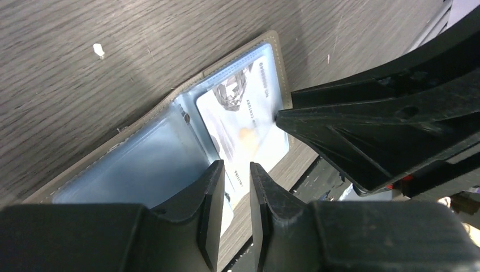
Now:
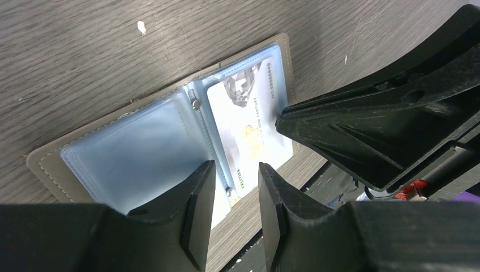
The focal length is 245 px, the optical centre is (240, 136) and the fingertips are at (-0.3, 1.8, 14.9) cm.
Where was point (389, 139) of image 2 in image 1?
[382, 146]
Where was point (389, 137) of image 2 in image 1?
[383, 144]
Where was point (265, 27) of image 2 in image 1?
[242, 34]
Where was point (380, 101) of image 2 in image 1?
[374, 112]
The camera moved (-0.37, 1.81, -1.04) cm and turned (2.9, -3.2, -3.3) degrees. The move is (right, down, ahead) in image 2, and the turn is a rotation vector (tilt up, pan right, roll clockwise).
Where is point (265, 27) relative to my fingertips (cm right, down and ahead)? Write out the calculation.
Match in image 1: (242, 34)
Lens distortion: small
Without the rotation = (242, 34) rotated by (-2.9, 3.2, 3.3) degrees = (261, 49)
Shift in y = 49 - 27 = 22 px
Pixels from centre = 49 - 136 = -87 px
Depth = (focal length * move down - pixels from centre * move ahead) / shift = (245 * 1.81 - (-87) * (-1.04)) / 22 = (443.45 - 90.48) / 22 = 352.97 / 22 = 16.0 cm
Right of the camera = (x - centre x) * depth / focal length = (265 - 240) * 16.0 / 245 = 1.6 cm
Down from the camera = (y - centre y) * depth / focal length = (27 - 136) * 16.0 / 245 = -7.1 cm
From the fingertips = (right, down, depth) - fingertips = (1.6, -7.1, 16.0) - (-0.3, 1.8, 14.9) = (1.9, -8.9, 1.1) cm
Between the fingers? no
